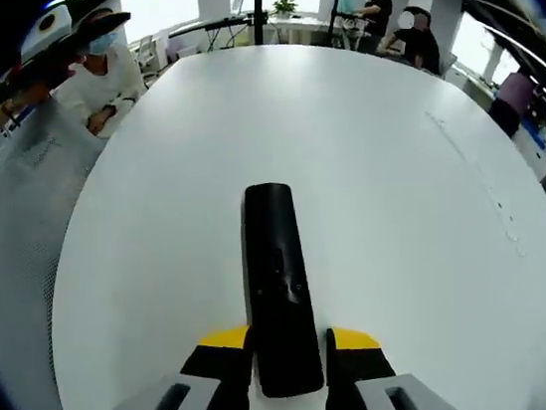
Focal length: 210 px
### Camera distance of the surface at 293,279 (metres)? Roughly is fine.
0.12 metres.

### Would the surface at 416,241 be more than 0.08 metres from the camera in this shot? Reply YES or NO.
YES.

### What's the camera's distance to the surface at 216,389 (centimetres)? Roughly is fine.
5 centimetres.

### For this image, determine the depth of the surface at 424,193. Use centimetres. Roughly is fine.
19 centimetres.

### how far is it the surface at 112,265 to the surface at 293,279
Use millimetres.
167 millimetres.

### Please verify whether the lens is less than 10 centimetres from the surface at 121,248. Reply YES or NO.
NO.

